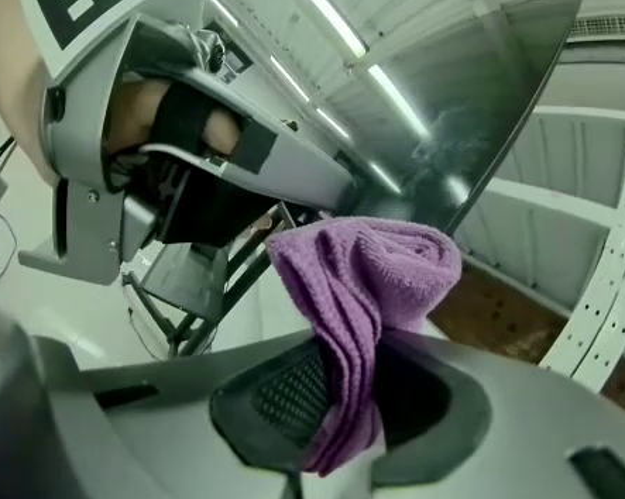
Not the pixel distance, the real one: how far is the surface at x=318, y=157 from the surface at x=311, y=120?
607.8 centimeters
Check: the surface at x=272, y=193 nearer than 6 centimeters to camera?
no
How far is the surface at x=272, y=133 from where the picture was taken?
9.3 centimeters
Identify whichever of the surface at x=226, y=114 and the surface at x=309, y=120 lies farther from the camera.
the surface at x=309, y=120
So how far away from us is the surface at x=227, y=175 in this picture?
10.0 centimeters
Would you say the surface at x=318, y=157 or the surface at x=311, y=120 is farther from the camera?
the surface at x=311, y=120
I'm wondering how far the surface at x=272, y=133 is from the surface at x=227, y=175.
3.0 centimeters
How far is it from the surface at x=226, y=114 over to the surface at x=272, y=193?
4.5 centimeters
